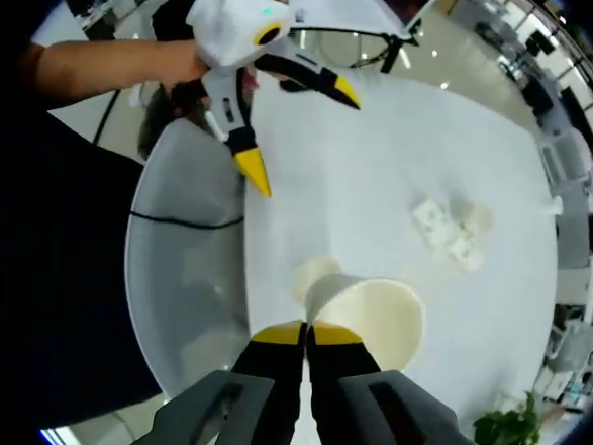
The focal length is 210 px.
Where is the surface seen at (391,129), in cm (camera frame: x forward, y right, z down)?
(40.2, 20.4, -20.3)

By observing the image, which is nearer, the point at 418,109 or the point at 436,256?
the point at 436,256

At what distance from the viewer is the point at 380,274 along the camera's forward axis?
0.35 meters

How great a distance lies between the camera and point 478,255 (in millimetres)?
297

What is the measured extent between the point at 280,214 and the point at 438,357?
18.05 inches

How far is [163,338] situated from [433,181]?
0.57m

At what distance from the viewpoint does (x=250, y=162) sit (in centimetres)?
17.9

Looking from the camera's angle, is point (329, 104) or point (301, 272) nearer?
point (301, 272)

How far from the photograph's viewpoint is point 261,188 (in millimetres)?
192

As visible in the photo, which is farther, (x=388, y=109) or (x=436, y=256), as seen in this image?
(x=388, y=109)

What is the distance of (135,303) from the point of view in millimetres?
201

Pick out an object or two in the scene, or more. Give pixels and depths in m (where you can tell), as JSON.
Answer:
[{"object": "white table", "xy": [374, 163], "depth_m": 0.387}, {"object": "paper cup", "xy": [369, 320]}]

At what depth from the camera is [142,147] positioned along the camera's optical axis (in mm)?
293

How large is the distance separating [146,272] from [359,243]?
13.20 inches

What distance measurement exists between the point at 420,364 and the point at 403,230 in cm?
29.4

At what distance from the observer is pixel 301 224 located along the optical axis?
36.5 centimetres

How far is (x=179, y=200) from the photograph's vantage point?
0.900 ft

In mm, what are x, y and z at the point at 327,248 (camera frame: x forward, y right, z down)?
(358, 53, 44)
